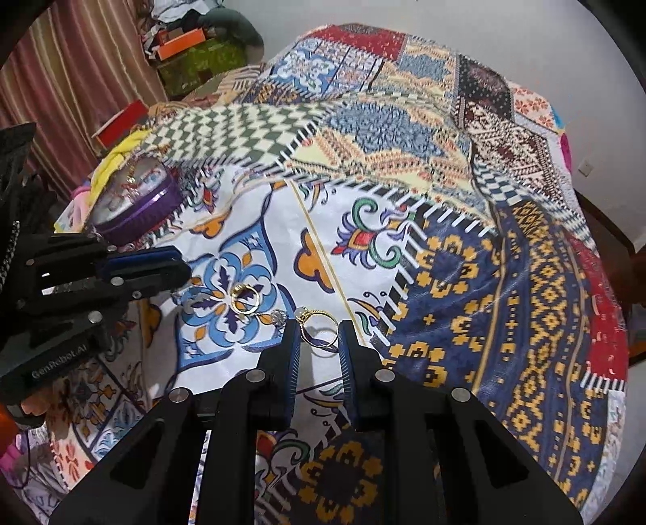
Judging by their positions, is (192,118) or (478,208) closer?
(478,208)

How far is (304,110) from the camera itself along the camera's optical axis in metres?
0.226

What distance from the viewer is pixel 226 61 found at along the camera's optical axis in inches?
43.26

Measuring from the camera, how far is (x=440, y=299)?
133 mm

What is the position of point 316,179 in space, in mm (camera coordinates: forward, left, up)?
(175, -1, 63)

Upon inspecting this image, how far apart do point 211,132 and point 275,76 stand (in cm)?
26.5

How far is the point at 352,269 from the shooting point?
0.153 meters

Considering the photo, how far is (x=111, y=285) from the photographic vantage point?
0.312ft

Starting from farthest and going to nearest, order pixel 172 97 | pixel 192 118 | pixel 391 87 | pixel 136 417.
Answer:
pixel 172 97, pixel 391 87, pixel 192 118, pixel 136 417

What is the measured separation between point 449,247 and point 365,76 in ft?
1.566

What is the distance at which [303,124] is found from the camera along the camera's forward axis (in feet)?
0.684

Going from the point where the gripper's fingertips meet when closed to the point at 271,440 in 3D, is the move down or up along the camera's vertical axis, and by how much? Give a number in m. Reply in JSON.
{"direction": "down", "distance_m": 0.061}

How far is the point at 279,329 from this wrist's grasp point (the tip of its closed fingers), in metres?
0.032

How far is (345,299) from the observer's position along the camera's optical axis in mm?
150

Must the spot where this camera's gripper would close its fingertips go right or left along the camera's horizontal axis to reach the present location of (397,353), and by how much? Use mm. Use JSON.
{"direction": "right", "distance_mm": 46}

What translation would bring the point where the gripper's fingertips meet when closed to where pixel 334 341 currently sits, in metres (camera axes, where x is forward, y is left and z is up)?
(0.015, -0.010, -0.008)

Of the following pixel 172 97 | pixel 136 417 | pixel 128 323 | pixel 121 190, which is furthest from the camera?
pixel 172 97

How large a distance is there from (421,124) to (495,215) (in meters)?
0.159

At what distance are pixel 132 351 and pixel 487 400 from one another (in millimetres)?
218

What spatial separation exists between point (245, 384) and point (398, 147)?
22.8cm

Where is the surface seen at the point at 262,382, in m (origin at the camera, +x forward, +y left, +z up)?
(0.076, 0.017, -0.038)

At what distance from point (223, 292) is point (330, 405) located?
0.332 feet

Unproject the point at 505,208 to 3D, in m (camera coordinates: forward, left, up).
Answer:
(0.179, -0.180, 0.055)

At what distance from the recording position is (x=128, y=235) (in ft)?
0.618

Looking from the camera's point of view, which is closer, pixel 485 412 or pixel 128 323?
pixel 485 412

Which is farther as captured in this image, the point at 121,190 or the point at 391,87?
the point at 391,87

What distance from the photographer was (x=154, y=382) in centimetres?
12.8
